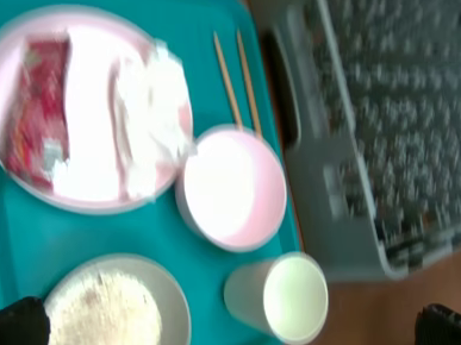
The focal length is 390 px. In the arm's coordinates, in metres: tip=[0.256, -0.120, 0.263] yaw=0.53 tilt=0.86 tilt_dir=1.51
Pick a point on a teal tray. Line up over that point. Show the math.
Teal tray: pixel (43, 239)
Going straight down, the gripper lands at: (52, 281)
Offset right in the picture ≈ -0.010 m
Offset up in the picture ≈ 0.034 m
Picture right, in the arm's axes = (cos(yaw), sin(yaw)) = (cos(0.53), sin(0.53)) = (0.863, 0.506)
Picture up, in the arm's axes = (-sin(yaw), cos(yaw)) = (-0.506, 0.863)
Move = offset right × picture right + offset up × picture up = -0.010 × (0.863, 0.506) + 0.034 × (-0.506, 0.863) = (-0.026, 0.024) m
Goal = tip + move = (0.256, -0.120) + (-0.026, 0.024) = (0.230, -0.096) m
Length of the move = √((-0.026)² + 0.024²) = 0.035 m
Lined up to begin with (within 0.02 m)? 0.035 ≥ 0.02, so no
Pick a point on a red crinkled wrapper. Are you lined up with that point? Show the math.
Red crinkled wrapper: pixel (37, 132)
Going straight down, the gripper lands at: (52, 281)
Offset right in the picture ≈ -0.026 m
Offset up in the picture ≈ 0.118 m
Picture right, in the arm's axes = (cos(yaw), sin(yaw)) = (cos(0.53), sin(0.53)) = (0.863, 0.506)
Picture up, in the arm's axes = (-sin(yaw), cos(yaw)) = (-0.506, 0.863)
Move = offset right × picture right + offset up × picture up = -0.026 × (0.863, 0.506) + 0.118 × (-0.506, 0.863) = (-0.082, 0.089) m
Goal = tip + move = (0.256, -0.120) + (-0.082, 0.089) = (0.174, -0.031) m
Length of the move = √((-0.082)² + 0.089²) = 0.121 m
Lined up (within 0.02 m)? 0.121 ≥ 0.02, so no
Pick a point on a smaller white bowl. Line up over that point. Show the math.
Smaller white bowl: pixel (230, 181)
Going straight down, the gripper lands at: (52, 281)
Offset right in the picture ≈ 0.166 m
Offset up in the picture ≈ 0.104 m
Picture right, in the arm's axes = (cos(yaw), sin(yaw)) = (cos(0.53), sin(0.53)) = (0.863, 0.506)
Picture up, in the arm's axes = (-sin(yaw), cos(yaw)) = (-0.506, 0.863)
Move = offset right × picture right + offset up × picture up = 0.166 × (0.863, 0.506) + 0.104 × (-0.506, 0.863) = (0.091, 0.174) m
Goal = tip + move = (0.256, -0.120) + (0.091, 0.174) = (0.347, 0.054) m
Length of the move = √(0.091² + 0.174²) = 0.196 m
Lined up to begin with (within 0.02 m)? 0.196 ≥ 0.02, so no
